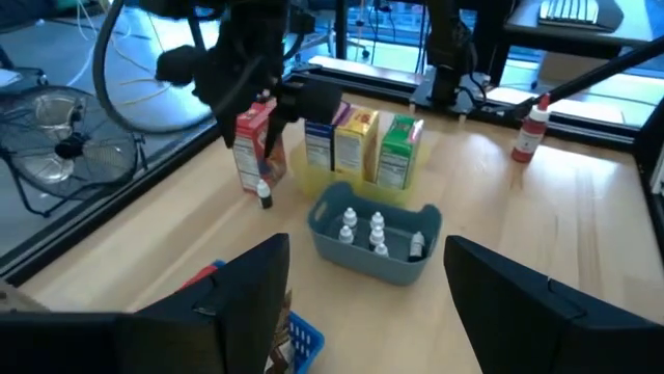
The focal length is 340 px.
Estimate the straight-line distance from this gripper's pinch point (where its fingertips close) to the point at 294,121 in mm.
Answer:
262

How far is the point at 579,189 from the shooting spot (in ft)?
1.742

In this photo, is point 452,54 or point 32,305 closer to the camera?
point 32,305

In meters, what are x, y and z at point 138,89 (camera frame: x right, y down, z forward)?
(-1.623, -0.828, 2.748)

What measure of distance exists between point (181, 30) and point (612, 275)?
168.64 inches

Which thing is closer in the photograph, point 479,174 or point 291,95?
point 291,95

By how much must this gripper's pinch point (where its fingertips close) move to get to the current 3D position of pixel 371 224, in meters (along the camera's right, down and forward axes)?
(0.037, 0.025, 0.324)

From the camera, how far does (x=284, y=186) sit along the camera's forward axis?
548mm

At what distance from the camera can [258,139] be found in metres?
0.470

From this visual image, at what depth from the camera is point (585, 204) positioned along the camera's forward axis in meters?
0.507

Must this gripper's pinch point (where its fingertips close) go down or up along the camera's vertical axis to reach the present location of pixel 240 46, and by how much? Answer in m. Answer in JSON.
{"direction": "up", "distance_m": 0.148}

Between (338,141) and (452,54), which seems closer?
(338,141)

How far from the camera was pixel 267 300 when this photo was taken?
0.083 metres

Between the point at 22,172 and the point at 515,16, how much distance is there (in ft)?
6.863

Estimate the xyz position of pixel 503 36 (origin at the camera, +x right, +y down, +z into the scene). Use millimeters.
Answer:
(479, -436, 946)

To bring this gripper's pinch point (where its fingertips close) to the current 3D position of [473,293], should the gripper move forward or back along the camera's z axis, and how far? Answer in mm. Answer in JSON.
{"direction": "back", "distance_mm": 23}

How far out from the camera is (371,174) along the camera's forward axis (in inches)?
19.18

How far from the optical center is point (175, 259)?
0.441m

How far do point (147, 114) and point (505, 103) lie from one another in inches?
98.96

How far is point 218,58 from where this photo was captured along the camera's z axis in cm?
29.6

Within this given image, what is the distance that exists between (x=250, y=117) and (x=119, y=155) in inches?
57.03

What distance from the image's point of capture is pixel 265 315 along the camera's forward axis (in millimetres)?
82

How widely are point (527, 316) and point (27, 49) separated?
4.651m

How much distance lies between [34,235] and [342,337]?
1901 mm

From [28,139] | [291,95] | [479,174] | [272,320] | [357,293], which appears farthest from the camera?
[28,139]

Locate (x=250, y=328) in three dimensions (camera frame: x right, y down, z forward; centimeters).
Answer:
(-1.8, 3.0, 7.3)

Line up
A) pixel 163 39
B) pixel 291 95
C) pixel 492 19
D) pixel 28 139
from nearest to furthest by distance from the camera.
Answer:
pixel 291 95 → pixel 492 19 → pixel 28 139 → pixel 163 39
